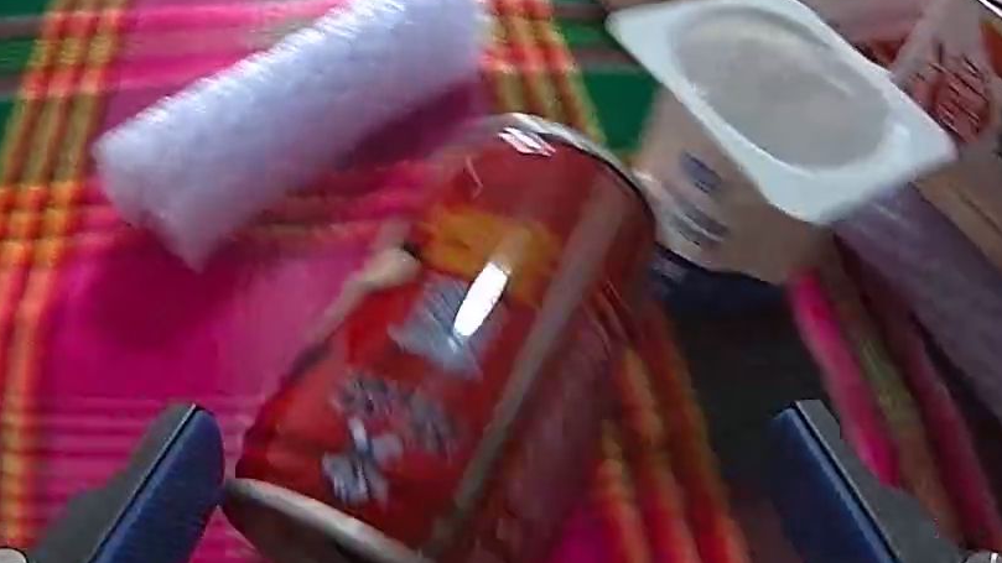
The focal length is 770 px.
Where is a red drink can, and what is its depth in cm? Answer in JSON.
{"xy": [416, 464], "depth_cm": 9.8}
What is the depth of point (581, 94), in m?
0.224
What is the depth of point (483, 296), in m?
0.115
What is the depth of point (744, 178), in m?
0.129
